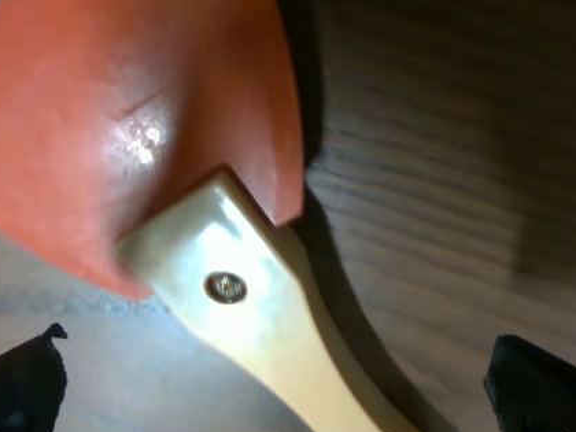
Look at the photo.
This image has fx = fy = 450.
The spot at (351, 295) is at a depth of 4.8 inches.
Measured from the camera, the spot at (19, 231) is 4.3 inches away.
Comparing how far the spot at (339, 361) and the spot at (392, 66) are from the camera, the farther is the spot at (339, 361).
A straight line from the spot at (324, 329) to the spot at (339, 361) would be 0.4 inches long.
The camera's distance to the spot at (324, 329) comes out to 4.6 inches.
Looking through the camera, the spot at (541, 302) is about 4.6 inches away.
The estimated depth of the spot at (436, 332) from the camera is 4.9 inches.
